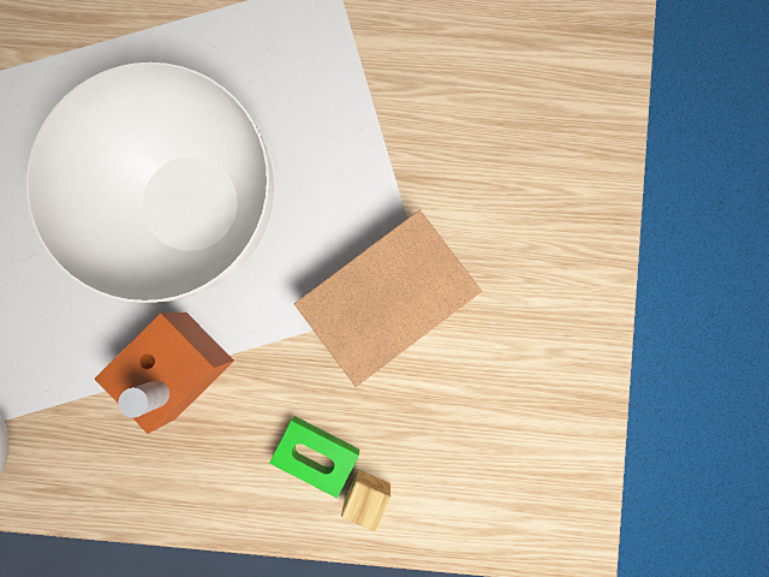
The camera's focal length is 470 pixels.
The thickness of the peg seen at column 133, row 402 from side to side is 23 mm.
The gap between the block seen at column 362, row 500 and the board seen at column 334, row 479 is 7 mm.
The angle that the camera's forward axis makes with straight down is 2°.
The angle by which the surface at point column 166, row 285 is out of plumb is 35°.
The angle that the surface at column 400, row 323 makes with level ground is 0°.
